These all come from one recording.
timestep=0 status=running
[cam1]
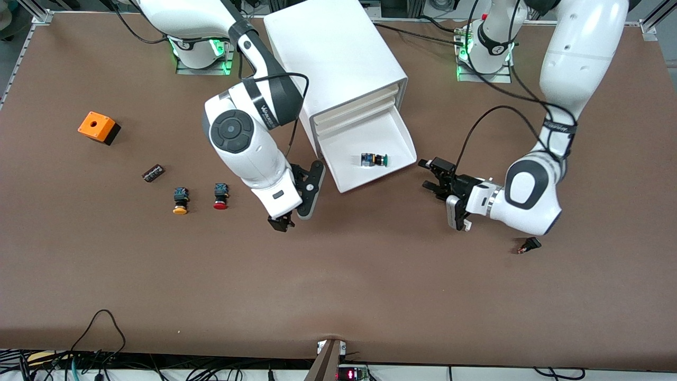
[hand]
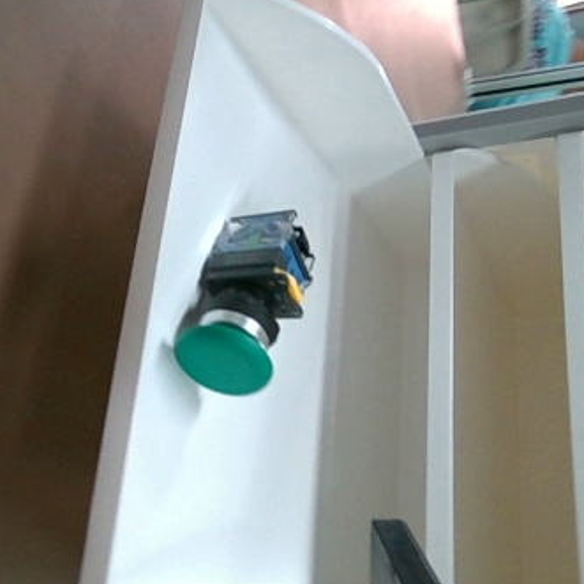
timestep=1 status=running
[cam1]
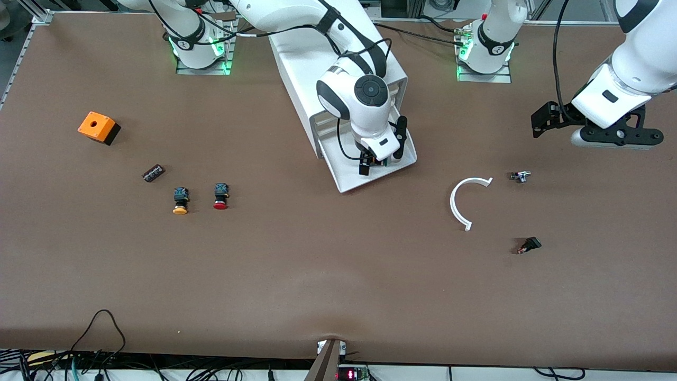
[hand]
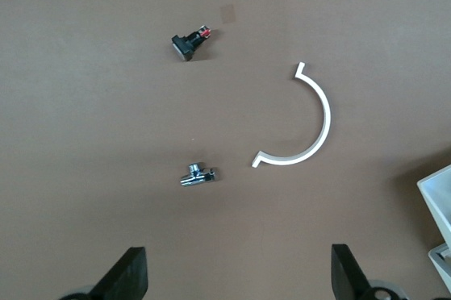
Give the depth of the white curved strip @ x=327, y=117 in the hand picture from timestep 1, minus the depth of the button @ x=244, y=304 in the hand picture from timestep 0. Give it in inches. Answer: 10.4
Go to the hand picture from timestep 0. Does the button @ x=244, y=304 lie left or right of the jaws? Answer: right
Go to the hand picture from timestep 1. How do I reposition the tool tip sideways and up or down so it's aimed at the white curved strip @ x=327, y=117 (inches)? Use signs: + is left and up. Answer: -4.8, 2.3
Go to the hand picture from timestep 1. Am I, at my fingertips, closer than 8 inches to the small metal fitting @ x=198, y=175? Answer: no
